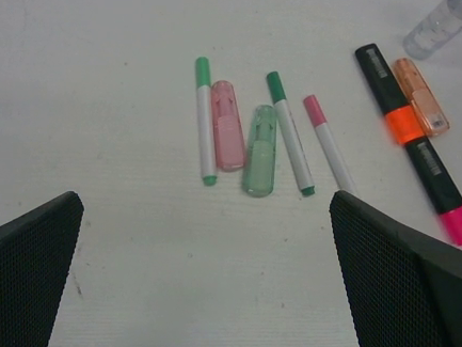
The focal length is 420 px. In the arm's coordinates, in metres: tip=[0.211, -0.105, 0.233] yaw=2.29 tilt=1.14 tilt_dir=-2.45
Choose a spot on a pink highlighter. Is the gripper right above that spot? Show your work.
Pink highlighter: at (226, 125)
Going straight down, the gripper lands at: (193, 257)
Offset right in the image ≈ 0.028 m
Offset up in the image ≈ 0.117 m
Image right, in the arm's axes = (cos(yaw), sin(yaw)) = (cos(2.29), sin(2.29)) = (-0.659, 0.752)
Image up, in the arm's axes = (-sin(yaw), cos(yaw)) = (-0.752, -0.659)
Move = offset right × image right + offset up × image up = 0.028 × (-0.659, 0.752) + 0.117 × (-0.752, -0.659) = (-0.106, -0.056) m
Target = tip + move = (0.211, -0.105) + (-0.106, -0.056) = (0.105, -0.161) m
Distance to move = √((-0.106)² + (-0.056)²) = 0.120 m
Lined up (within 0.02 m)? 0.120 ≥ 0.02, so no
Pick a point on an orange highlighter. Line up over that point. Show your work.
Orange highlighter: at (420, 94)
Going straight down, the gripper lands at: (193, 257)
Offset right in the image ≈ 0.219 m
Offset up in the image ≈ 0.155 m
Image right, in the arm's axes = (cos(yaw), sin(yaw)) = (cos(2.29), sin(2.29)) = (-0.659, 0.752)
Image up, in the arm's axes = (-sin(yaw), cos(yaw)) = (-0.752, -0.659)
Move = offset right × image right + offset up × image up = 0.219 × (-0.659, 0.752) + 0.155 × (-0.752, -0.659) = (-0.261, 0.063) m
Target = tip + move = (0.211, -0.105) + (-0.261, 0.063) = (-0.050, -0.042) m
Distance to move = √((-0.261)² + 0.063²) = 0.268 m
Lined up before the move (within 0.02 m)? 0.268 ≥ 0.02, so no
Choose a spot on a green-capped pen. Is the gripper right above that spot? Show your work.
Green-capped pen: at (204, 119)
Going straight down, the gripper lands at: (193, 257)
Offset right in the image ≈ 0.007 m
Offset up in the image ≈ 0.124 m
Image right, in the arm's axes = (cos(yaw), sin(yaw)) = (cos(2.29), sin(2.29)) = (-0.659, 0.752)
Image up, in the arm's axes = (-sin(yaw), cos(yaw)) = (-0.752, -0.659)
Move = offset right × image right + offset up × image up = 0.007 × (-0.659, 0.752) + 0.124 × (-0.752, -0.659) = (-0.098, -0.076) m
Target = tip + move = (0.211, -0.105) + (-0.098, -0.076) = (0.113, -0.181) m
Distance to move = √((-0.098)² + (-0.076)²) = 0.124 m
Lined up (within 0.02 m)? 0.124 ≥ 0.02, so no
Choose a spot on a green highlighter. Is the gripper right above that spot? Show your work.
Green highlighter: at (259, 151)
Going straight down, the gripper lands at: (193, 257)
Offset right in the image ≈ 0.058 m
Offset up in the image ≈ 0.093 m
Image right, in the arm's axes = (cos(yaw), sin(yaw)) = (cos(2.29), sin(2.29)) = (-0.659, 0.752)
Image up, in the arm's axes = (-sin(yaw), cos(yaw)) = (-0.752, -0.659)
Move = offset right × image right + offset up × image up = 0.058 × (-0.659, 0.752) + 0.093 × (-0.752, -0.659) = (-0.108, -0.018) m
Target = tip + move = (0.211, -0.105) + (-0.108, -0.018) = (0.103, -0.123) m
Distance to move = √((-0.108)² + (-0.018)²) = 0.109 m
Lined up (within 0.02 m)? 0.109 ≥ 0.02, so no
